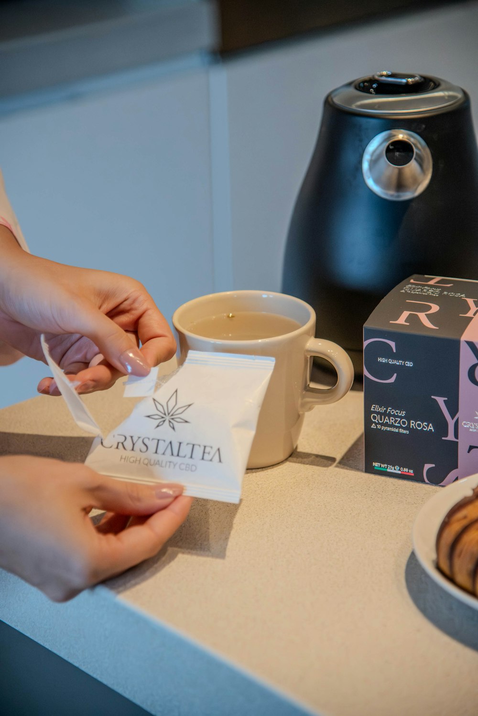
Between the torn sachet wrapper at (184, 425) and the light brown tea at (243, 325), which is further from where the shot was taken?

the light brown tea

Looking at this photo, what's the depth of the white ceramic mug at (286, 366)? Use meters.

0.581 meters

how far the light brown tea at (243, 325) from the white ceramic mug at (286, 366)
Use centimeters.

6.2 centimeters

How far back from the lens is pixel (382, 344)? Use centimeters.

56.9 centimeters

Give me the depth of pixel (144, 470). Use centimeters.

54.0 centimeters

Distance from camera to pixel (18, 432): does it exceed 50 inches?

no

